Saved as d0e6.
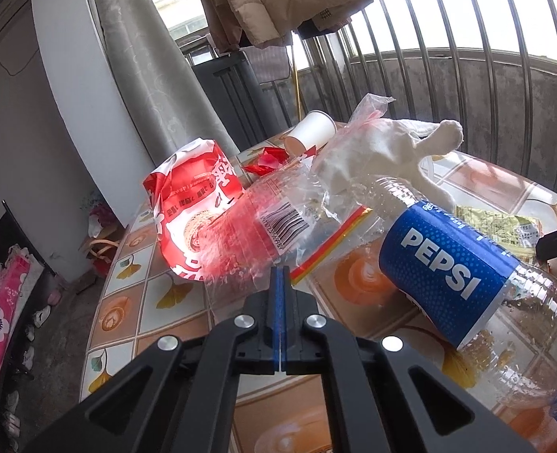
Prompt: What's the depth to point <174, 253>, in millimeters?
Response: That's 211 mm.

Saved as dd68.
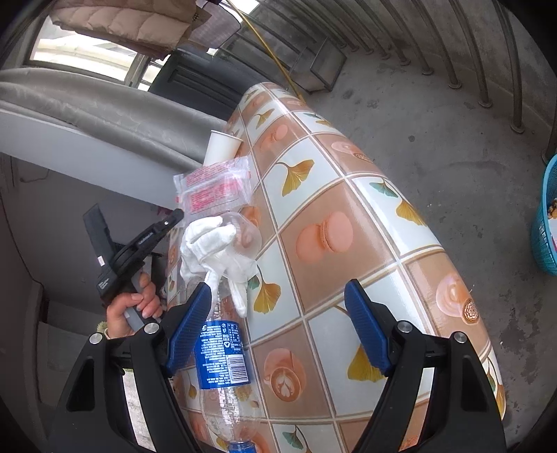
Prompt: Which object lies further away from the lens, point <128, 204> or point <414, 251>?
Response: Probably point <128, 204>.

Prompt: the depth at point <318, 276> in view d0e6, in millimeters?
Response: It's 207 mm away.

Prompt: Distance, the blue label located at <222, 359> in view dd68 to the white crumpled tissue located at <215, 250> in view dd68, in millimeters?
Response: Estimated: 113 mm.

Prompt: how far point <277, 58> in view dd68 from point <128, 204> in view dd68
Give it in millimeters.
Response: Somewhere around 1808 mm.

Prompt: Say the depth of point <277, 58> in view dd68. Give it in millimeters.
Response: Approximately 1165 mm.

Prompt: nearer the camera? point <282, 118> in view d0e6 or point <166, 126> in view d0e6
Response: Point <166, 126> in view d0e6.

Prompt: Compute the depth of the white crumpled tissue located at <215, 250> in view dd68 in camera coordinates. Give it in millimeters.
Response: About 207 mm.

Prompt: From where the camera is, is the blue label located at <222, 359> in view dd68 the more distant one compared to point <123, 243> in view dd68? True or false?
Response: false

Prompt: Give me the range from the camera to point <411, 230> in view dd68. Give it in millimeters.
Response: It's roughly 141 mm from the lens.

